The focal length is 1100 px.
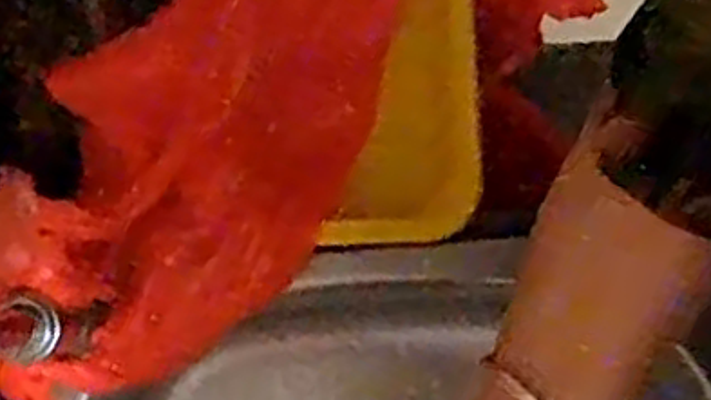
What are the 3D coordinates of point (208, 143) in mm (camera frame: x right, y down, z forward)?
(-71, -27, 530)

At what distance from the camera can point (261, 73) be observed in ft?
1.770

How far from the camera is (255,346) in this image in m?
0.654

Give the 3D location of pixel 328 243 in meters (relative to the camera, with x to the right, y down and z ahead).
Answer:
(-0.013, 0.020, 0.524)

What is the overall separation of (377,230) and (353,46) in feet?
0.310

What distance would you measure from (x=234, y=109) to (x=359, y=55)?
0.069 meters

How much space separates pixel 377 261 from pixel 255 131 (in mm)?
87

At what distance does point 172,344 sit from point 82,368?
4.5cm

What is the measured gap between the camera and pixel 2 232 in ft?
1.488

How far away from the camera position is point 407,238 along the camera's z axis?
1.743ft

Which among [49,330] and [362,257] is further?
[362,257]

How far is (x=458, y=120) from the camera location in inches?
21.04

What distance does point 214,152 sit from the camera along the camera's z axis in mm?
531

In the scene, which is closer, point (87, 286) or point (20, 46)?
point (87, 286)

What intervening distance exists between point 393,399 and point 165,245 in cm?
20.2

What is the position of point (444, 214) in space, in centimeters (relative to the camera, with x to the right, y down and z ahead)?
(4.2, 0.7, 53.7)

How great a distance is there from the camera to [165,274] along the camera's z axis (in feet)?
1.719

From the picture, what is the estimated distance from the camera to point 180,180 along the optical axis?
1.711ft

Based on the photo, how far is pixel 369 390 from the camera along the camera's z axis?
2.162ft

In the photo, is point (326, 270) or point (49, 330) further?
point (326, 270)

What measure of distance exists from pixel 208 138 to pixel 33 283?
0.115 metres
